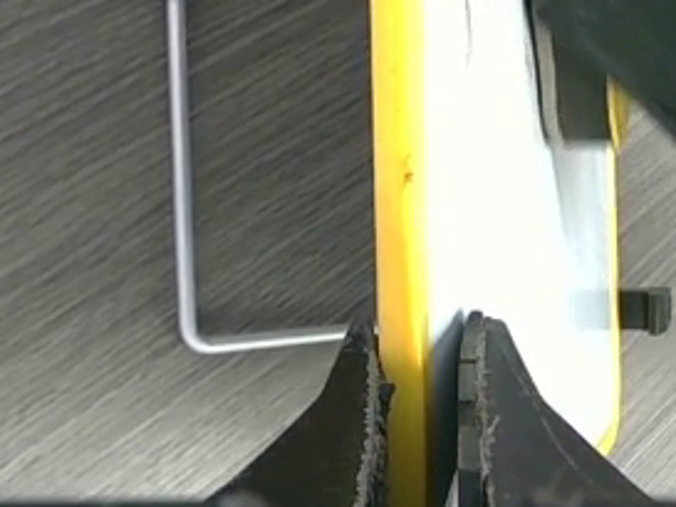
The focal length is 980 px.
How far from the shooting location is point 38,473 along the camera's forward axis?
0.257 metres

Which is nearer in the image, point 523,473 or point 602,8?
point 523,473

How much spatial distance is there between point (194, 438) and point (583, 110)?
14.3 cm

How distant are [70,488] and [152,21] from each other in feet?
0.410

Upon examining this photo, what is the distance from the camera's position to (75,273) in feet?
0.855

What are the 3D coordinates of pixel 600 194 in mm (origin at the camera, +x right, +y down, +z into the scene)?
(70, -16, 252)

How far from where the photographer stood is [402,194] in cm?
12.8

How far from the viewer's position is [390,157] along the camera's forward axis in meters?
0.128

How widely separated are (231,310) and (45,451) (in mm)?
60

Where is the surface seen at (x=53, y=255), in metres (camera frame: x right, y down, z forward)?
(-0.072, 0.000, 0.258)

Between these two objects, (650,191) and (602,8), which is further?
(650,191)

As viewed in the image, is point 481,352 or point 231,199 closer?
point 481,352

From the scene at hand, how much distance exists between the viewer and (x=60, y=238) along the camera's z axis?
0.259 metres

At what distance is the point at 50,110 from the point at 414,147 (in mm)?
156

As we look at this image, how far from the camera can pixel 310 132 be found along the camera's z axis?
291 mm

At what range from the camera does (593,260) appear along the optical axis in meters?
0.237

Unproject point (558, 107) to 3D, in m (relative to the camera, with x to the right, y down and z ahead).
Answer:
(0.047, -0.031, 0.201)

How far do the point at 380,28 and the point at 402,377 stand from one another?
0.046m

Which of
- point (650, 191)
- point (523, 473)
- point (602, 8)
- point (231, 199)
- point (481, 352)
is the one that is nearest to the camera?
point (523, 473)

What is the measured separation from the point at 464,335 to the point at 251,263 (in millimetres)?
153

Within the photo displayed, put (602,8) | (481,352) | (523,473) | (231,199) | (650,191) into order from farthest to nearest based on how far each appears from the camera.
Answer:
(650,191)
(231,199)
(602,8)
(481,352)
(523,473)

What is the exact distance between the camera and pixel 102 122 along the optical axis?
0.263m

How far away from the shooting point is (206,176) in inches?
10.89
